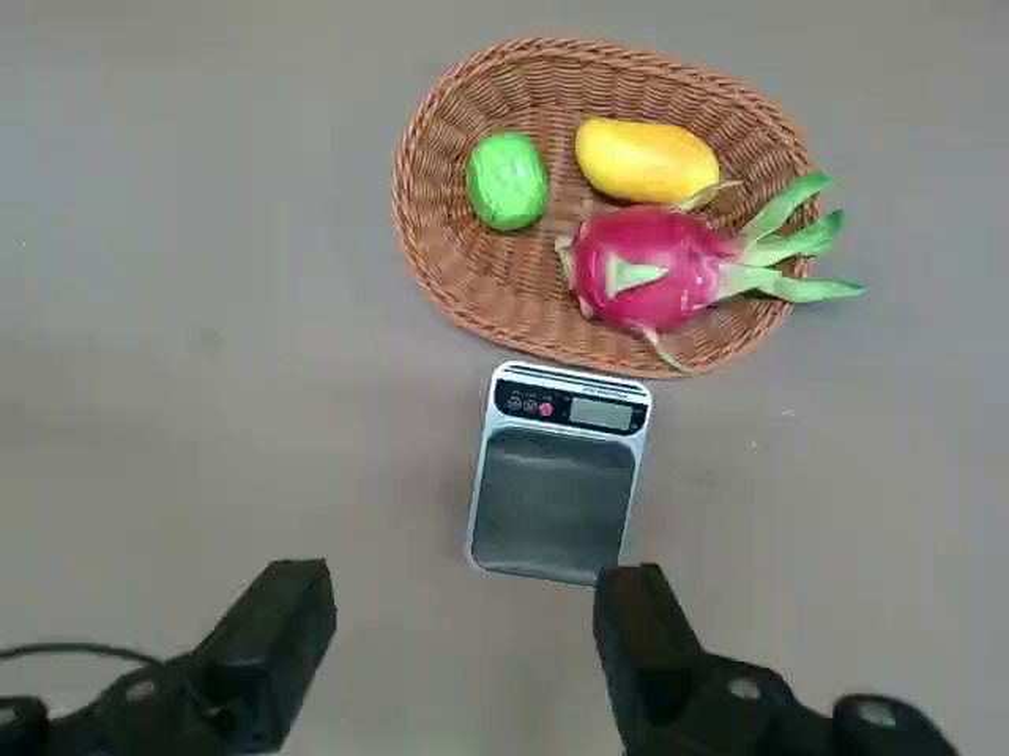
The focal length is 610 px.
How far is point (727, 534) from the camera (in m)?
0.59
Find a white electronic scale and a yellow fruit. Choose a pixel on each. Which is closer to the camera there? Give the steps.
White electronic scale: at (557, 474), depth: about 56.5 cm
Yellow fruit: at (644, 159), depth: about 47.8 cm
Depths: 47.8 < 56.5
Closer to the camera: yellow fruit
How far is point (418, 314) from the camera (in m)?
0.57
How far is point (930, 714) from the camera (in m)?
0.62
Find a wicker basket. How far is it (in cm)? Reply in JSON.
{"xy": [457, 268], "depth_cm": 54.2}
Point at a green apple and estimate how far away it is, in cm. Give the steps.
Location: (506, 178)
Edges: (506, 133), (506, 230)
Apparent size = 230 - 133 = 97 px
True size: about 7.5 cm
Distance from the camera = focal length * true size / apparent size = 610 * 7.5 / 97 = 47.2 cm
